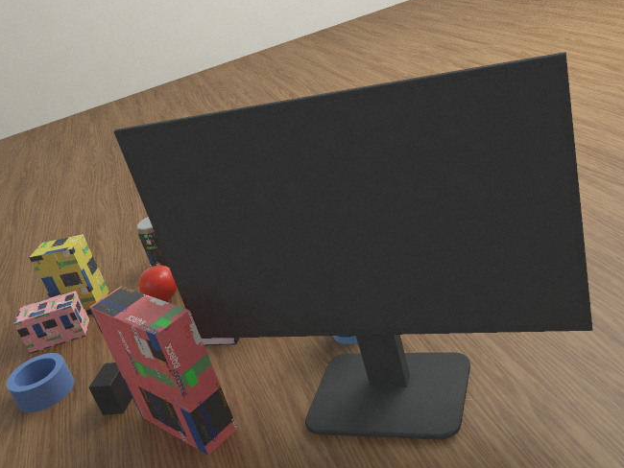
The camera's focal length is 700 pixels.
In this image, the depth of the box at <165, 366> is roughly thirty-seven inches.
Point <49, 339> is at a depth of fifty-four inches.
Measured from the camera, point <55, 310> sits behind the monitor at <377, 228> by nineteen inches.
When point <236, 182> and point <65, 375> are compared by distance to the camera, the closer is point <236, 182>.
